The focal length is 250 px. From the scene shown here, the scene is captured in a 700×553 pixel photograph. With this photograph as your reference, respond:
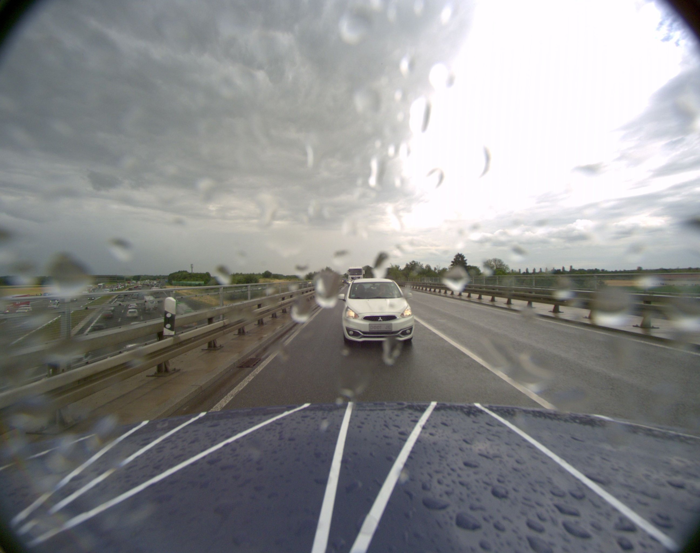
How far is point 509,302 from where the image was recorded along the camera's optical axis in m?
11.4

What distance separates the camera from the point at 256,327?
25.3 ft

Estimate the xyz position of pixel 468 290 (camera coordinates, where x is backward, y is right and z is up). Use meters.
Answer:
(-14.80, 7.05, -0.67)

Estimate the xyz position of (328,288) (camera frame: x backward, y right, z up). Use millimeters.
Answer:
(-24936, -2345, -911)

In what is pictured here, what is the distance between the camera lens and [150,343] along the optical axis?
137 inches

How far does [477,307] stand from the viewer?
1192 centimetres

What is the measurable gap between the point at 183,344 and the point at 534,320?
33.0ft

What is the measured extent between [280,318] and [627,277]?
13.4m

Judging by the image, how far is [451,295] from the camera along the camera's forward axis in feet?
58.9

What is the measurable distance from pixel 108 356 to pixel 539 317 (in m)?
11.0

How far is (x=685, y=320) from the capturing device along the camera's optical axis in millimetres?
5141

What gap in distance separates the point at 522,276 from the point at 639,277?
20.0 feet

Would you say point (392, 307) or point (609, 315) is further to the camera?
point (609, 315)

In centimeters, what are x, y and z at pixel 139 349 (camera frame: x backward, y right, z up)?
(-332, -286, -94)

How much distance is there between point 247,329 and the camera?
610 cm

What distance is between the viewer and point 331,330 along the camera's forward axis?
7.76 meters

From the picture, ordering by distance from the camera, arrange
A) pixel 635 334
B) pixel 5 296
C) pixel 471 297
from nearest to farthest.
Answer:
pixel 635 334
pixel 471 297
pixel 5 296

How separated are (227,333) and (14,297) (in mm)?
107375

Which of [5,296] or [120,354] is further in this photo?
[5,296]

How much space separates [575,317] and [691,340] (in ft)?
9.94

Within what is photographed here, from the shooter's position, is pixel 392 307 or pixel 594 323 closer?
pixel 392 307

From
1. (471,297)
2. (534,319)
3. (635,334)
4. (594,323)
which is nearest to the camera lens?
(635,334)

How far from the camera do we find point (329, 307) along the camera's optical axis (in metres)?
13.8
